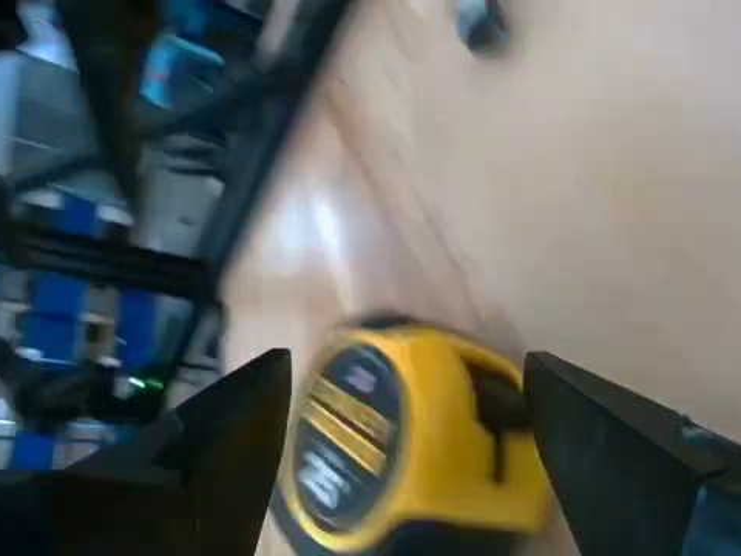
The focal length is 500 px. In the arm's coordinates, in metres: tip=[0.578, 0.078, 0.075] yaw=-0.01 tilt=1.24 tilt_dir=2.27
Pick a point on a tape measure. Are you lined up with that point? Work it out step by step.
Tape measure: at (414, 478)
Going straight down, the gripper lands at: (607, 396)
Offset right in the image ≈ -0.017 m
Offset up in the image ≈ -0.022 m
Image right, in the arm's axes = (cos(yaw), sin(yaw)) = (cos(-0.01), sin(-0.01)) = (1.000, -0.010)
Image up, in the arm's axes = (-sin(yaw), cos(yaw)) = (0.010, 1.000)
Move = offset right · image right + offset up · image up = -0.017 · (1.000, -0.010) + (-0.022) · (0.010, 1.000) = (-0.017, -0.022) m
New position = tip + move = (0.578, 0.078) + (-0.017, -0.022) = (0.561, 0.056) m
Length of the move = √((-0.017)² + (-0.022)²) = 0.028 m
Lined up (within 0.02 m)? 0.028 ≥ 0.02, so no
